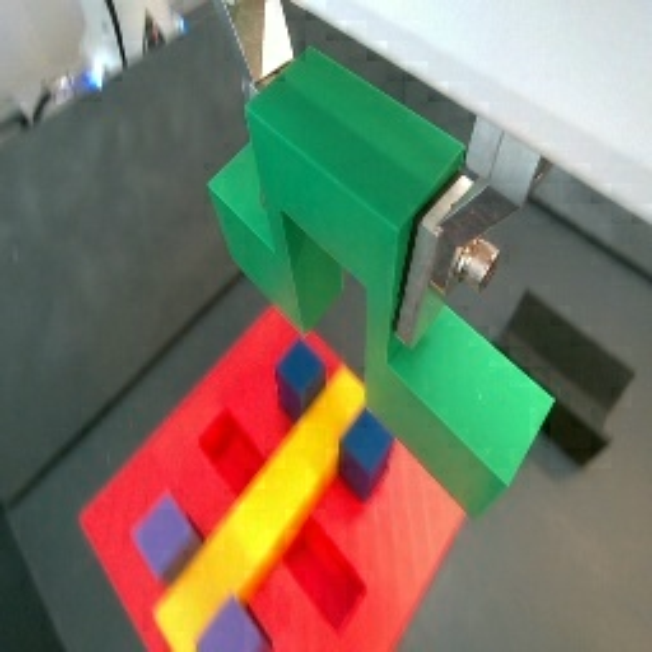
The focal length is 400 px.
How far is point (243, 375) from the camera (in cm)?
37.9
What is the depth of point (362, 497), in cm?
31.8
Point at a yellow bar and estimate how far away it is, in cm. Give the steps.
Position in the image: (266, 510)
Edges: (240, 494), (294, 536)
Span in the image = √((294 − 240)² + (536 − 494)²) = 68 px
Actual span ≈ 4.9 cm
Distance = focal length × actual span / span in the image = 400 × 4.9 / 68 = 28.8 cm
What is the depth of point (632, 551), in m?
0.358
